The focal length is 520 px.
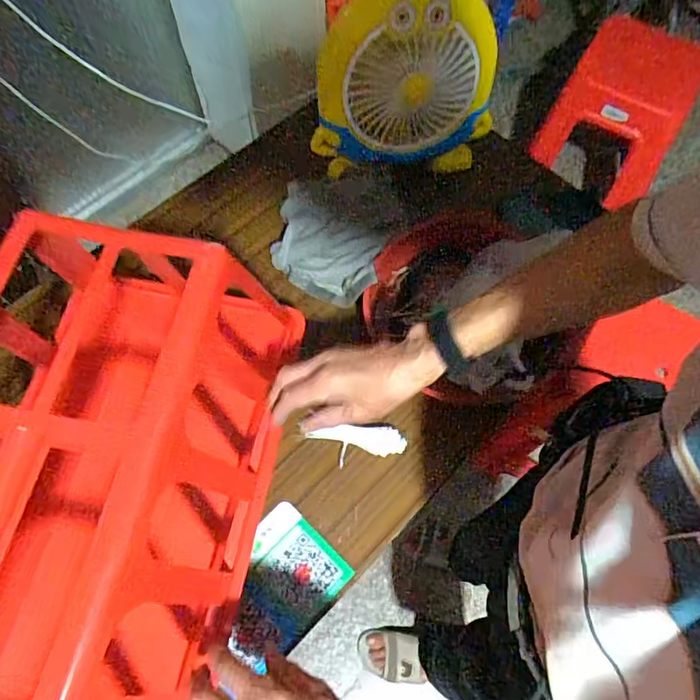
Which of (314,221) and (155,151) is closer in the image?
(314,221)

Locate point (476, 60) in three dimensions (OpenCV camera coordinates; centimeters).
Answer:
(16.9, -38.5, 69.9)

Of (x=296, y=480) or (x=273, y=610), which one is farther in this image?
(x=296, y=480)

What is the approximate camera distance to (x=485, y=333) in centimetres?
45.1

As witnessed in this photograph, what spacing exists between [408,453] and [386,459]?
0.094 ft

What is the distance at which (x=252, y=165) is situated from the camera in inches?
31.82

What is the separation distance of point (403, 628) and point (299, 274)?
0.91 metres

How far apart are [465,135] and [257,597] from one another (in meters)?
0.72

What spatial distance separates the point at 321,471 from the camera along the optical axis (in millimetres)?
639

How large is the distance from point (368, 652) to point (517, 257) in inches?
37.79

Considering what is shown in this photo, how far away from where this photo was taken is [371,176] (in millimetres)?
836

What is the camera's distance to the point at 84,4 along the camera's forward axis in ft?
4.12

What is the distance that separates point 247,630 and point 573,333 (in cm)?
48.4

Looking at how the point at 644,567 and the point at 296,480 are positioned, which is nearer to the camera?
the point at 644,567

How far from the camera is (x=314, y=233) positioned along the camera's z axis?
2.405 ft

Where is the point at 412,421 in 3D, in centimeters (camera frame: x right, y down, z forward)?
(7.9, 8.9, 64.1)

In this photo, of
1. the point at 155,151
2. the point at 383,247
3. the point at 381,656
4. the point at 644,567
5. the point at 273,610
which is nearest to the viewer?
the point at 644,567

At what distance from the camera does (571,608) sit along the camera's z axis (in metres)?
0.29

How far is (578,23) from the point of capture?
0.79 meters

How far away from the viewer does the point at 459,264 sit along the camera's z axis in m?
0.73

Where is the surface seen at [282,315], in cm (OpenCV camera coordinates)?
(-8.2, -4.1, 63.7)

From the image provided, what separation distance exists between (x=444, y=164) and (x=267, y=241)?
32.9cm

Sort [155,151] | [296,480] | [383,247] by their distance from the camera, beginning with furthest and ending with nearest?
[155,151], [383,247], [296,480]
